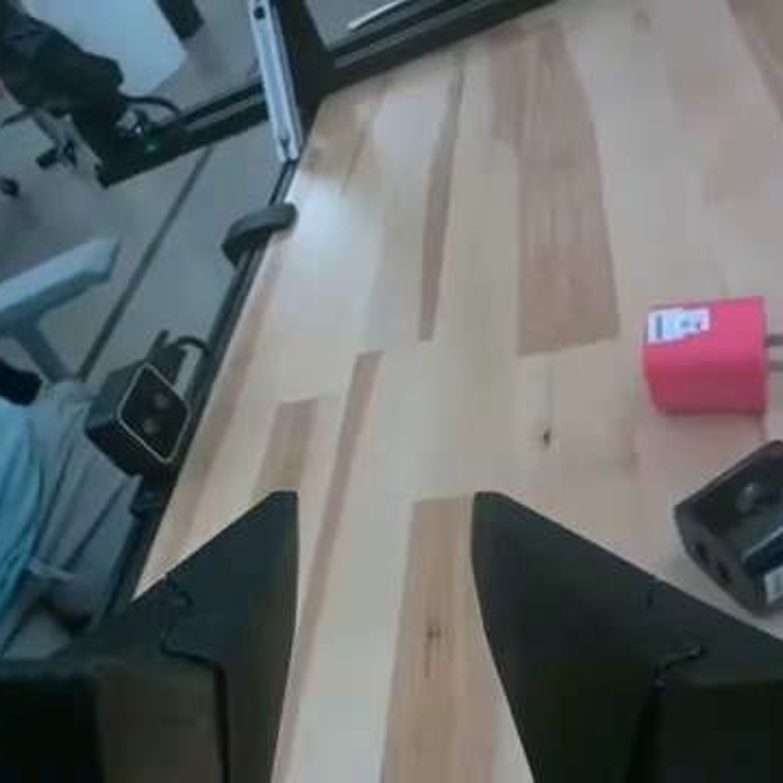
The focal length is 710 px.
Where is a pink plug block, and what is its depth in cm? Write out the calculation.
Pixel: (707, 353)
Endpoints: (731, 299), (731, 409)
Apparent size = 409 − 299 = 110 px
Actual size ≈ 4.0 cm
Distance from the camera = focal length × actual size ÷ apparent size = 710 × 4.0 ÷ 110 = 25.8 cm
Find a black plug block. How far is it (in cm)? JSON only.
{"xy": [768, 523], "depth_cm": 19.8}
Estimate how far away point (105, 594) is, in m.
0.354
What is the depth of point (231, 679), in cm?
6.2
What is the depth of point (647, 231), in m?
0.345
